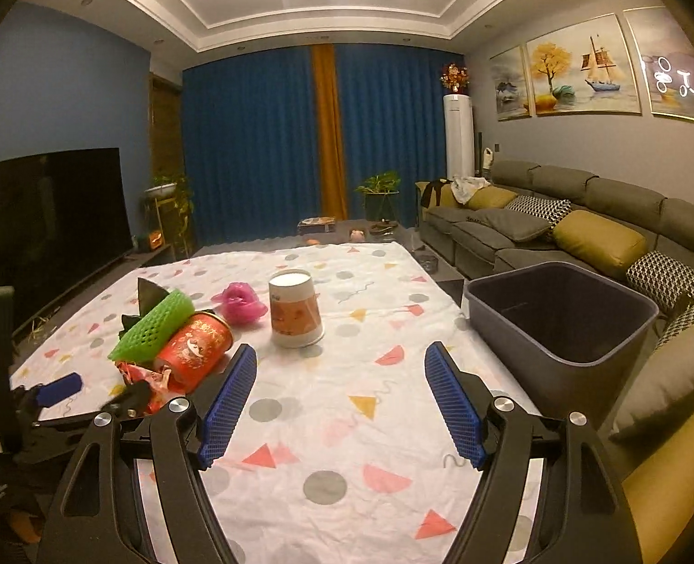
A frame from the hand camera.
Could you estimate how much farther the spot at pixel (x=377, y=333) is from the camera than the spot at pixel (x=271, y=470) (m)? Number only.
0.175
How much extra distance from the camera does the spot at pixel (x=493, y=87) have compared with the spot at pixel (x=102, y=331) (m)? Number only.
1.944
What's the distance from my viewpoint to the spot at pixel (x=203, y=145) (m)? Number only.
2.808
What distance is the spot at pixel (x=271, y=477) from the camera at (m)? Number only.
0.174
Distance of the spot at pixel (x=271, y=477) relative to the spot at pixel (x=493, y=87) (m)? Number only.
3.593
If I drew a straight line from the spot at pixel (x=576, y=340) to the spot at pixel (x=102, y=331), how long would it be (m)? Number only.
0.818
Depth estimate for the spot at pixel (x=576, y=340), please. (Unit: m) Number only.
0.349
